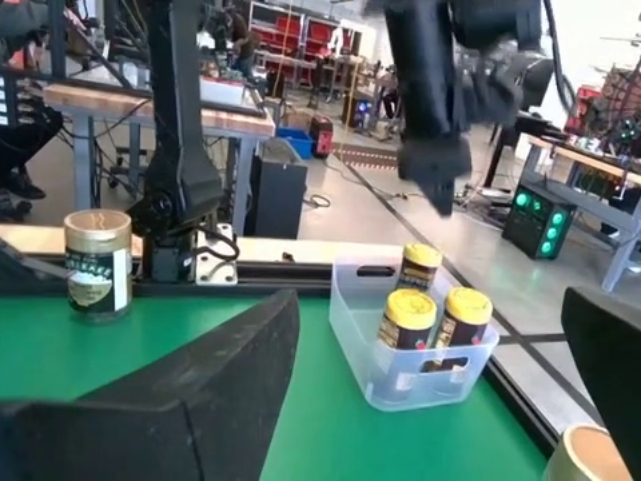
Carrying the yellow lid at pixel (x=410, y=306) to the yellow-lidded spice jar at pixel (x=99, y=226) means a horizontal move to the left in the frame.
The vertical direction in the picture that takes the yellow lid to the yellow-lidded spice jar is up.
